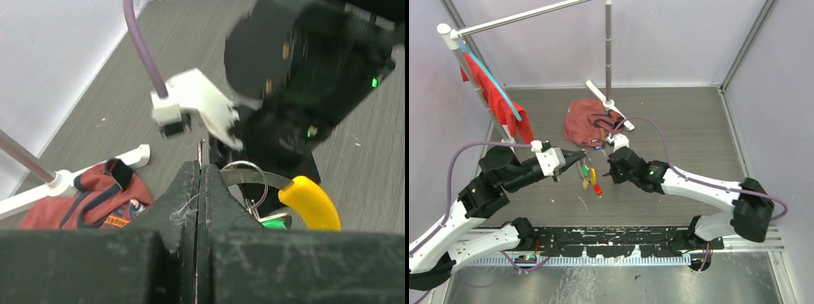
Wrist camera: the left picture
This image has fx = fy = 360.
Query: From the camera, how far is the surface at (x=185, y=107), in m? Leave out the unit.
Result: 0.27
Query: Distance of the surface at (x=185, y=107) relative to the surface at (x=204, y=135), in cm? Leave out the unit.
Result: 37
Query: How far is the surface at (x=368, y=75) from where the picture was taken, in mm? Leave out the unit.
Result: 238
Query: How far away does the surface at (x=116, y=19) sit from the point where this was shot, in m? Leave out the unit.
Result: 0.91
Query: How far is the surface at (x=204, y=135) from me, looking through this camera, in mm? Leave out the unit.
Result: 640
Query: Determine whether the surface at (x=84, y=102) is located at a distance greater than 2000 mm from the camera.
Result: No
